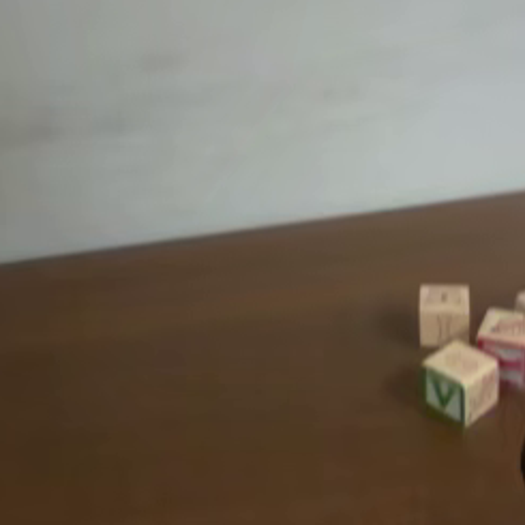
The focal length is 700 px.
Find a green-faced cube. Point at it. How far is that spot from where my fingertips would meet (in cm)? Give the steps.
Where the fingertips would meet: at (181, 434), depth ≈ 9.5 cm
Green-faced cube: at (459, 367), depth ≈ 38.8 cm
Ahead = object depth - fingertip depth = 38.8 - 9.5 = 29.3 cm
Right of the fingertips ≈ 15.3 cm
Down from the fingertips ≈ 6.6 cm
Total distance = √(ahead² + right² + down²) = √(29.3² + 15.3² + 6.6²) = 33.7 cm
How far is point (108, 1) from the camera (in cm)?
58.5
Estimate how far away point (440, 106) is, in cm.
61.7
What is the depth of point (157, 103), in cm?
61.6
